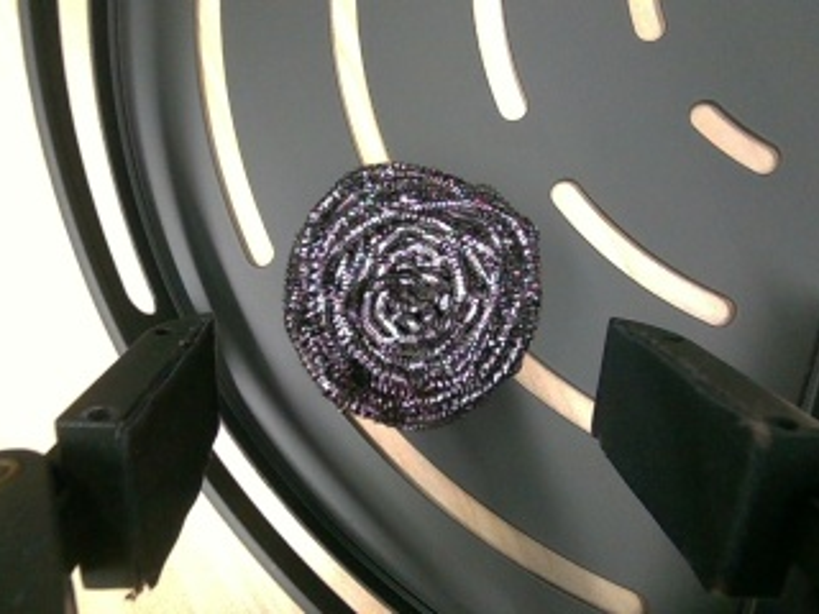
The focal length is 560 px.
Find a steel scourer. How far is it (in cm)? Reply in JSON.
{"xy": [413, 308], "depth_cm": 11.5}
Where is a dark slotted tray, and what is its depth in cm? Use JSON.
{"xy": [710, 78], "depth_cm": 14.5}
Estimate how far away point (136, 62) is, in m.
0.165
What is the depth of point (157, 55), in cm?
16.4
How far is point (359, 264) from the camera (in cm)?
11.7
